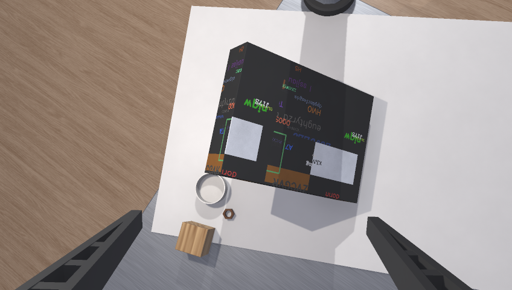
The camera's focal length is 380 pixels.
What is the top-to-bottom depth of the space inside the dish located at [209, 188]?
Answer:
1.5 centimetres.
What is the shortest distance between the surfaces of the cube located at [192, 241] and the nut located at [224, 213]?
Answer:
2.3 centimetres.
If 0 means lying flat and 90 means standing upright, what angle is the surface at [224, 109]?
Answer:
48 degrees.
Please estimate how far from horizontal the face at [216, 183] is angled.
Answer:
0 degrees.
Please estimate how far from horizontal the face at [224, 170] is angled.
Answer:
41 degrees.
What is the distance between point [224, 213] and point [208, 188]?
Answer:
5.1 centimetres.
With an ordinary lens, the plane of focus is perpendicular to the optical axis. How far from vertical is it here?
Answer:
77 degrees.
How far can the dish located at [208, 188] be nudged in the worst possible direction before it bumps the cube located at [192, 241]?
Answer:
3.5 centimetres.
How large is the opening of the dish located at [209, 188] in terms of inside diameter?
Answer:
4.7 centimetres.
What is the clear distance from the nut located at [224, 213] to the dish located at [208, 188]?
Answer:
1.5 centimetres.
